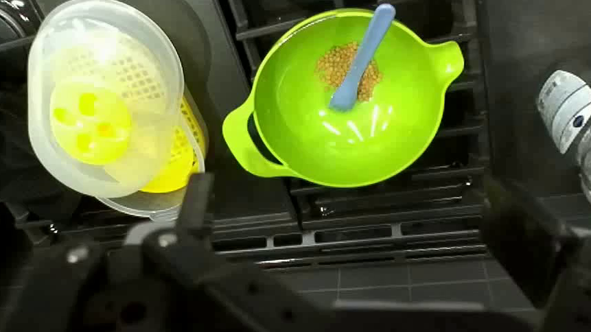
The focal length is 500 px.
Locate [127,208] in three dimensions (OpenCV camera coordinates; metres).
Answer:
(-0.216, 0.054, 0.634)

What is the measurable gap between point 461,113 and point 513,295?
0.234 metres

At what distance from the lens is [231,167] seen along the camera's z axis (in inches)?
26.63

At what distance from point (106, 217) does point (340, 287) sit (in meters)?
0.367

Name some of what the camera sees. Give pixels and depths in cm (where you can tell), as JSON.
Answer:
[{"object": "blue-grey spoon", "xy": [364, 59], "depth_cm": 49.1}, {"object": "clear lid", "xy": [94, 121]}, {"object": "green bowl", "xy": [403, 114], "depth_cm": 53.0}]

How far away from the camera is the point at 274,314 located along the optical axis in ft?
0.282

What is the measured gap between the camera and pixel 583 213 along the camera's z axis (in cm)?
69.4

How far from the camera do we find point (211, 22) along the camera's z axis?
0.559m

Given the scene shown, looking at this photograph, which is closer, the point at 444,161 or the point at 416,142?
the point at 416,142

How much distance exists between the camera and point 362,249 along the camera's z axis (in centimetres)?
71.5

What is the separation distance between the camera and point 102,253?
109 mm

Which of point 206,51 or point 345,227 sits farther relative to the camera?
point 345,227

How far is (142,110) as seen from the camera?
1.670 feet

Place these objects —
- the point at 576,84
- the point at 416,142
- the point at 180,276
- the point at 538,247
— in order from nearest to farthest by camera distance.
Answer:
the point at 180,276 < the point at 538,247 < the point at 416,142 < the point at 576,84

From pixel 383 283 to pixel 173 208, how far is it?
11.87 inches

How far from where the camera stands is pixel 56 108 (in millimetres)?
503

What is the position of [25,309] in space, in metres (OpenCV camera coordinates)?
(-0.048, 0.026, 0.088)

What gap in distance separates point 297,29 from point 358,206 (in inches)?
11.73
